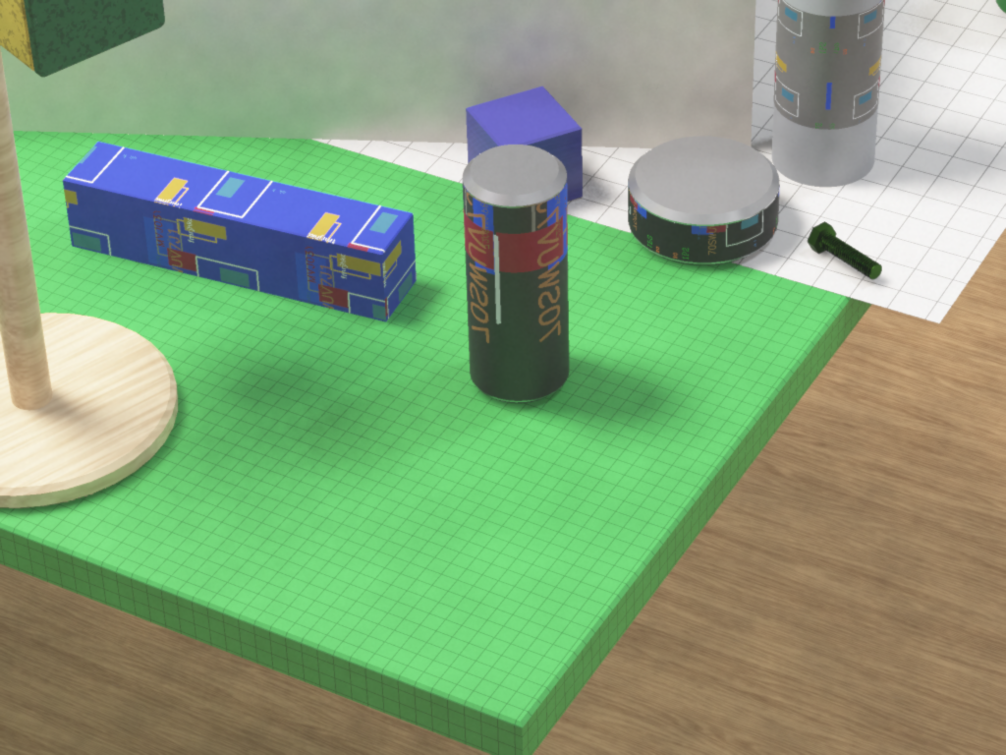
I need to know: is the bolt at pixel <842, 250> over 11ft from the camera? no
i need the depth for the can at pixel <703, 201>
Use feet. 5.5
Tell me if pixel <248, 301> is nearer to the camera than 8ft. yes
